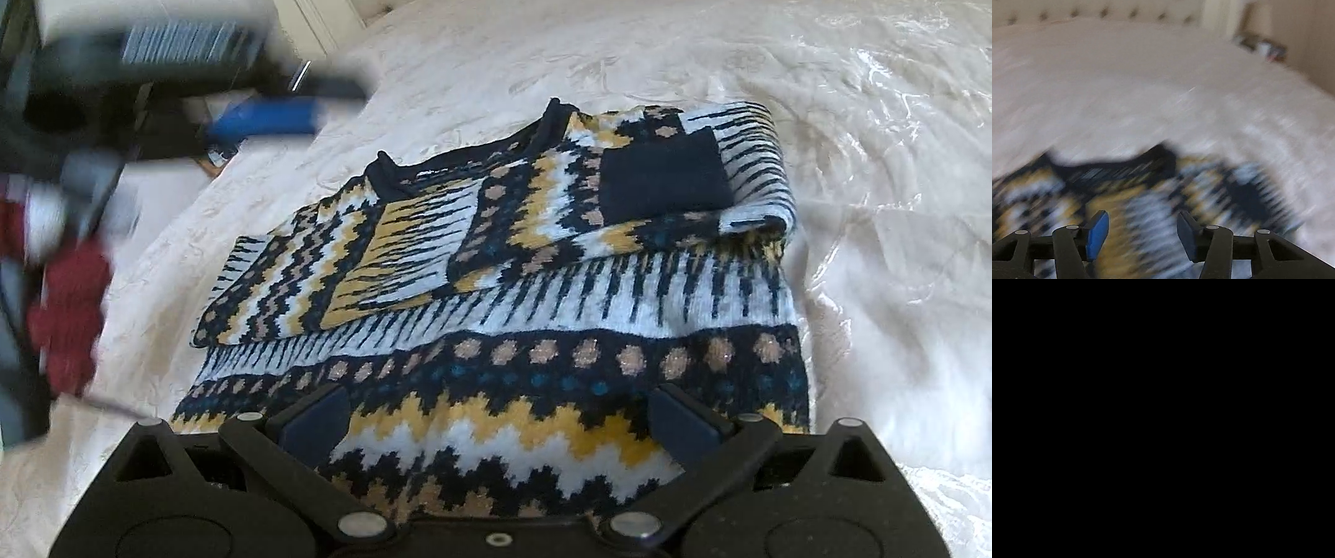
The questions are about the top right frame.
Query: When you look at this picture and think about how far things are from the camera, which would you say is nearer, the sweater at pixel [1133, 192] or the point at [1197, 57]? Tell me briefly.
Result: Should be the sweater at pixel [1133, 192].
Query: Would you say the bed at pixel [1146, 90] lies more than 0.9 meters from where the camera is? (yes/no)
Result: no
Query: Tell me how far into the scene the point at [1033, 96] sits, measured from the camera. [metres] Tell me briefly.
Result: About 0.409 meters from the camera.
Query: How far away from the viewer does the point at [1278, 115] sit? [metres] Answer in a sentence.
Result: The camera is 0.494 meters from the point at [1278, 115].
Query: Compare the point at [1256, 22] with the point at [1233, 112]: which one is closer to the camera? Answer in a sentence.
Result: It looks like the point at [1233, 112] is nearer.
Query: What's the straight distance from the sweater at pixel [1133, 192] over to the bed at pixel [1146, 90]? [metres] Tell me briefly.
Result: About 0.279 meters.
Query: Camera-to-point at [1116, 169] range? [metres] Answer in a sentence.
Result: The depth is 0.289 meters.
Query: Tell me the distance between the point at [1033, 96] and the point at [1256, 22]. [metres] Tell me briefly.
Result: ~1.317 meters
